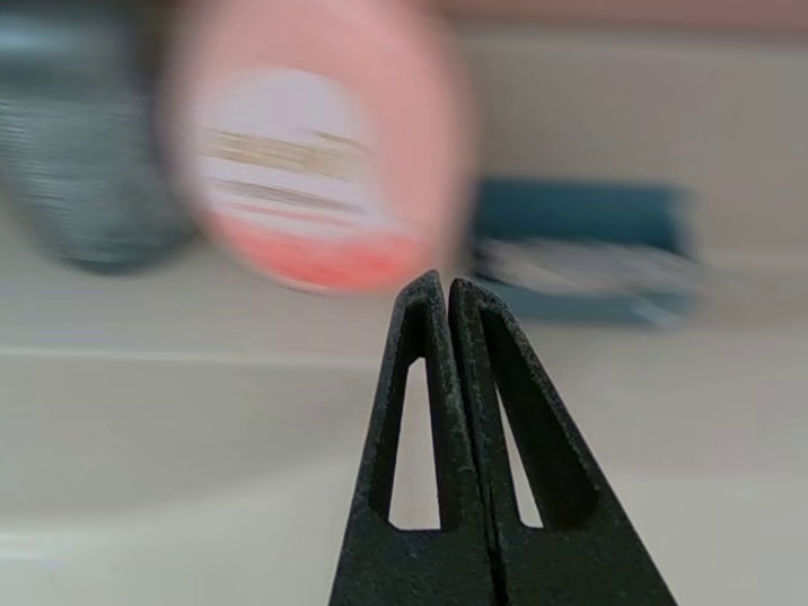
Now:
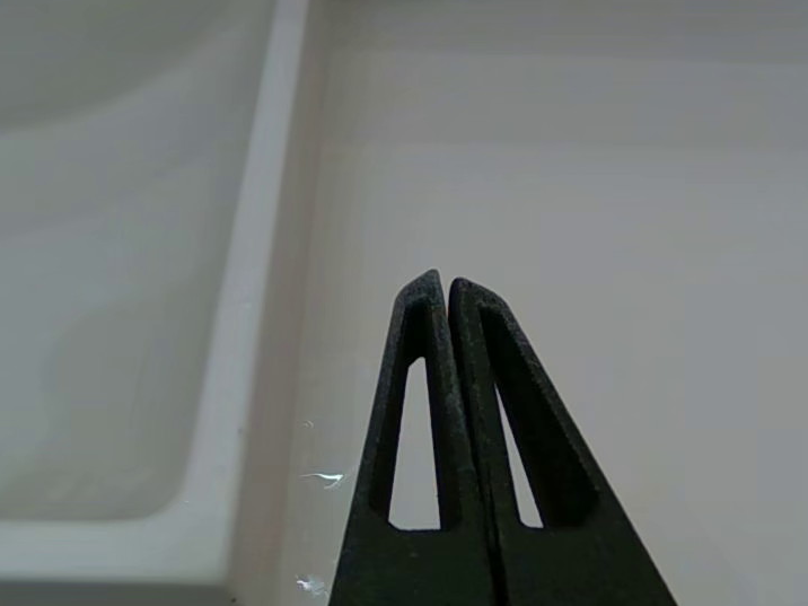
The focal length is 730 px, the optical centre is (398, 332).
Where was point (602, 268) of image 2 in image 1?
out of view
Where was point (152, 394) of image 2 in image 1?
out of view
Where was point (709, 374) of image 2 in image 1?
out of view
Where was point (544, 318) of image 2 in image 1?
out of view
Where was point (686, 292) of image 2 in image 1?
out of view
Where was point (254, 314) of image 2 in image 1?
out of view
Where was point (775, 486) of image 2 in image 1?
out of view
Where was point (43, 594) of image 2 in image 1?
out of view
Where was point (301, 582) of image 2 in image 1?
out of view
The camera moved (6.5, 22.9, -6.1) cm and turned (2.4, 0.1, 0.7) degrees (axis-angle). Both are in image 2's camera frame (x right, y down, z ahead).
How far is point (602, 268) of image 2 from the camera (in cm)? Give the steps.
Same point in image 1: out of view, so can't triangulate
Depth ≈ 31.4 cm
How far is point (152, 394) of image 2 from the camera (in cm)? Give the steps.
Same point in image 1: out of view, so can't triangulate
Depth ≈ 30.8 cm
